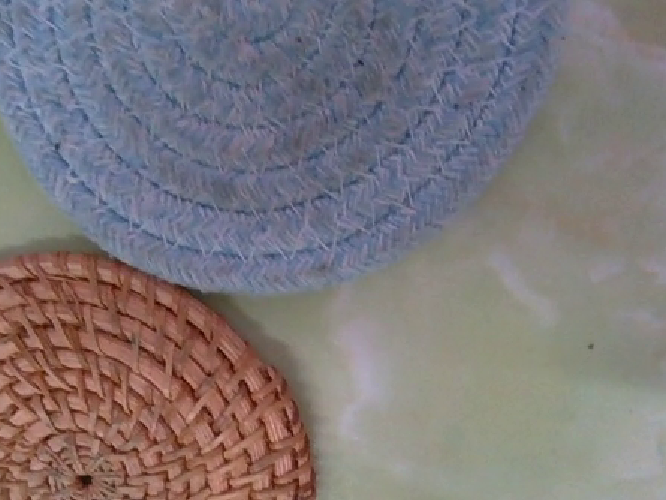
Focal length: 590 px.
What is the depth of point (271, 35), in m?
0.106
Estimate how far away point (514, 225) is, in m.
0.114
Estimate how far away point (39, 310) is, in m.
0.125
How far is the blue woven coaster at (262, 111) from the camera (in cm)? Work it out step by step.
Physical span ≈ 9.8 cm
Edges: (12, 134), (521, 134)
Span in the image = 521 - 12 = 509 px
Depth = focal length · physical span / span in the image = 590 · 9.8 / 509 = 11.4 cm
